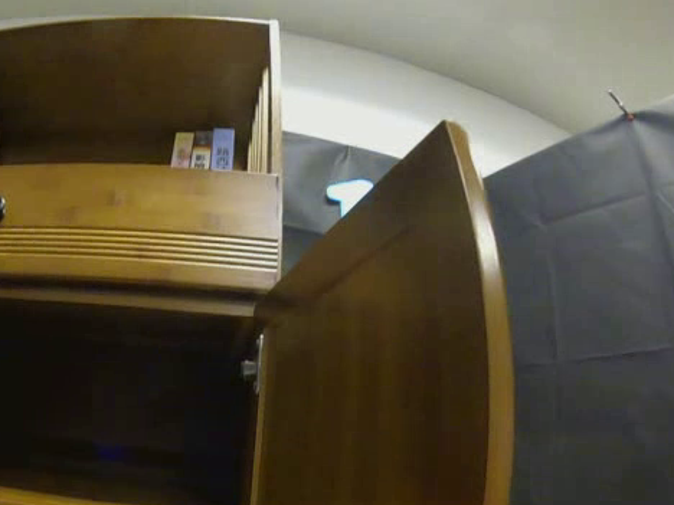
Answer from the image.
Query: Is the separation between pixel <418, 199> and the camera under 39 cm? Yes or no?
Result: Yes.
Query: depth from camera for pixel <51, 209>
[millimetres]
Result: Approx. 405 mm.
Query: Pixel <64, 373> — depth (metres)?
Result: Approx. 0.632 m.
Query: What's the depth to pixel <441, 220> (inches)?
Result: Approx. 6.7 in.
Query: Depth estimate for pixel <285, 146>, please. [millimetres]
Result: Approx. 1291 mm.
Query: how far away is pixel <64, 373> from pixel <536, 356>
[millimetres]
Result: Approx. 964 mm.
